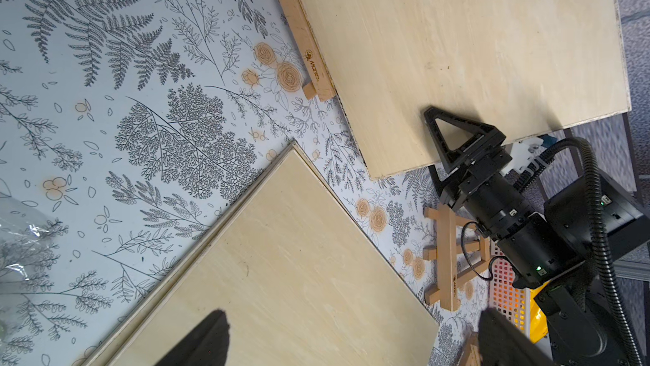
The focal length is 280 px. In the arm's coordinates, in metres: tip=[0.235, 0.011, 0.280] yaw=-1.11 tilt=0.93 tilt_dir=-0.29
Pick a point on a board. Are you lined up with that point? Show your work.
Board: pixel (461, 10)
Going straight down, the gripper lands at: (175, 247)
Offset right in the picture ≈ 0.198 m
Offset up in the picture ≈ 0.226 m
Picture right, in the arm's axes = (cos(yaw), sin(yaw)) = (cos(-1.11), sin(-1.11)) = (0.445, -0.896)
Picture up, in the arm's axes = (-sin(yaw), cos(yaw)) = (0.896, 0.445)
Move = offset right * picture right + offset up * picture up = 0.198 * (0.445, -0.896) + 0.226 * (0.896, 0.445) = (0.291, -0.077) m
Target = tip + move = (0.235, 0.011) + (0.291, -0.077) = (0.526, -0.066) m
Length of the move = sqrt(0.291^2 + (-0.077)^2) = 0.301 m
Lined up (within 0.02 m)? 0.301 >= 0.02, so no
